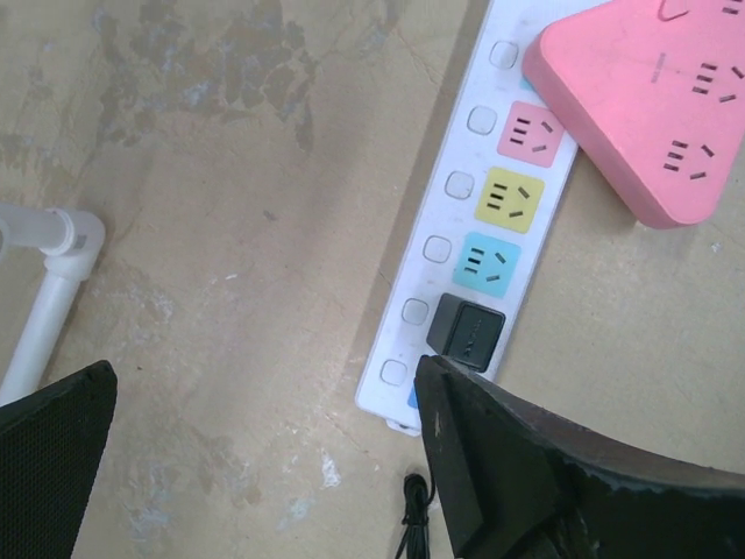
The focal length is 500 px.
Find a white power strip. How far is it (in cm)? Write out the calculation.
Pixel: (509, 150)
Edge pixels: (428, 189), (548, 231)
Apparent span = sqrt((548 - 428)^2 + (231 - 189)^2) = 127 px
True span ≈ 7.7 cm
Depth = focal length * true span / apparent span = 500 * 7.7 / 127 = 30.3 cm
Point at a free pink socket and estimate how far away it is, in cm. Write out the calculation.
Pixel: (533, 128)
Edge pixels: (506, 125), (559, 143)
Apparent span = sqrt((559 - 506)^2 + (143 - 125)^2) = 56 px
True span ≈ 3.3 cm
Depth = focal length * true span / apparent span = 500 * 3.3 / 56 = 29.5 cm
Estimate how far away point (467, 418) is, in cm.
10.7
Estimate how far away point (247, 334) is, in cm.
37.2
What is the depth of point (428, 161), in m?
0.344
